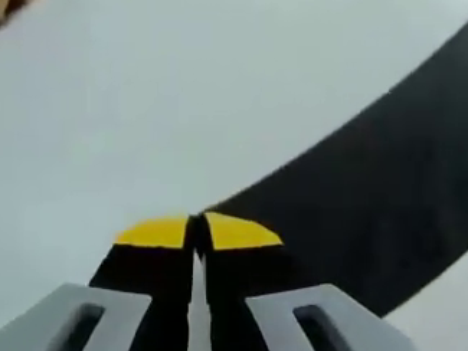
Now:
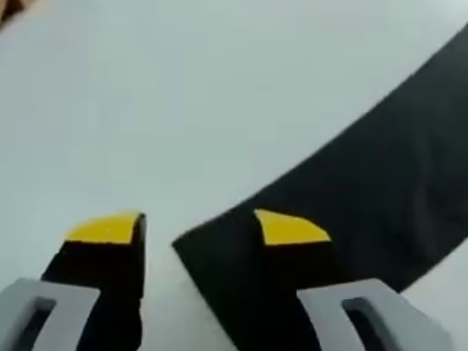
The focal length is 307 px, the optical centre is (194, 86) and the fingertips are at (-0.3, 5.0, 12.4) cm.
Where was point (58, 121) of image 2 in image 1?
[62, 115]
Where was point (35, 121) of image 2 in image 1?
[39, 116]
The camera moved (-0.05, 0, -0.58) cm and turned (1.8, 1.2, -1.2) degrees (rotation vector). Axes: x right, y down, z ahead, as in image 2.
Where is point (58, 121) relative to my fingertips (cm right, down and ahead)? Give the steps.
Match in image 1: (62, 115)
Lens distortion: too large to triangulate
Depth ≈ 29.5 cm
Right of the camera ≈ -14.2 cm
Down from the camera ≈ 3.7 cm
From the fingertips = (right, down, depth) - fingertips = (-14.2, 3.7, 29.5) - (-0.3, 5.0, 12.4) = (-13.9, -1.3, 17.1) cm
Would closing now pinch that exact spot? no
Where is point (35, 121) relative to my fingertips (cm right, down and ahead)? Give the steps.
Match in image 1: (39, 116)
Lens distortion: too large to triangulate
Depth ≈ 31.1 cm
Right of the camera ≈ -18.0 cm
Down from the camera ≈ 4.0 cm
From the fingertips = (right, down, depth) - fingertips = (-18.0, 4.0, 31.1) - (-0.3, 5.0, 12.4) = (-17.7, -1.0, 18.7) cm
Would closing now pinch that exact spot? no
